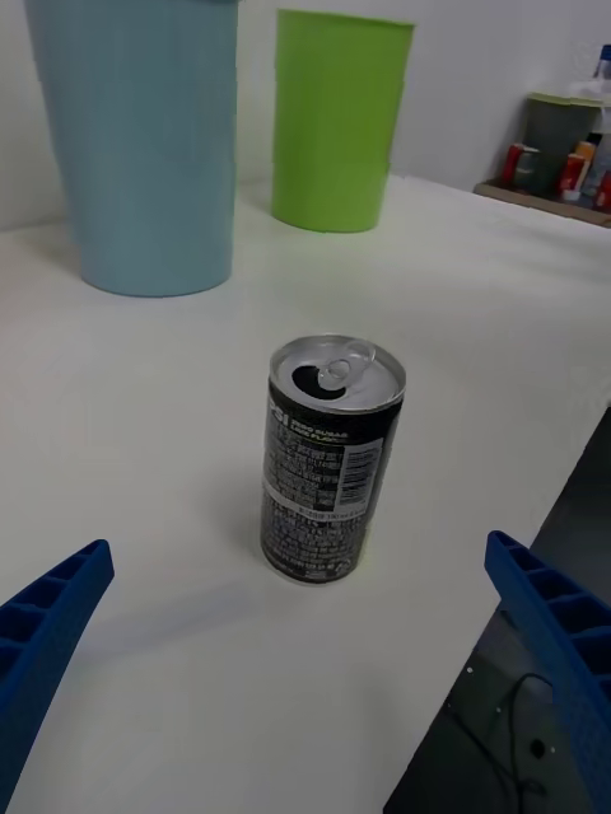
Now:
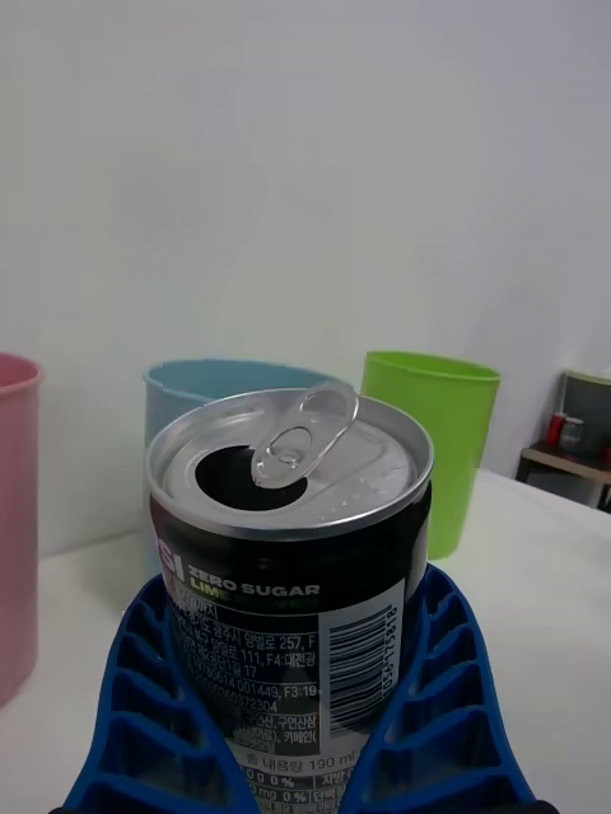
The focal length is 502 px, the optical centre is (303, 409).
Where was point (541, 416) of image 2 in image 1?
[500, 149]
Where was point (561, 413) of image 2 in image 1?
[520, 144]
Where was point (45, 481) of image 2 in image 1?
out of view
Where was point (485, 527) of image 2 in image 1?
[409, 214]
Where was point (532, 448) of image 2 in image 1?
[487, 184]
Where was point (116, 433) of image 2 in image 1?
[25, 101]
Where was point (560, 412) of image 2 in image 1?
[519, 143]
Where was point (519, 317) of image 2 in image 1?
[478, 8]
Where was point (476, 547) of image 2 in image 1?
[396, 226]
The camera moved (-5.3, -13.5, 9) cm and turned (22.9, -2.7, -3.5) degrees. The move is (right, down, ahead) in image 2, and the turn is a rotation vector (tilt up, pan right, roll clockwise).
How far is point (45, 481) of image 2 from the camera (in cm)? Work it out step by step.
Same point in image 1: out of view, so can't triangulate
Depth by eye: about 49.3 cm
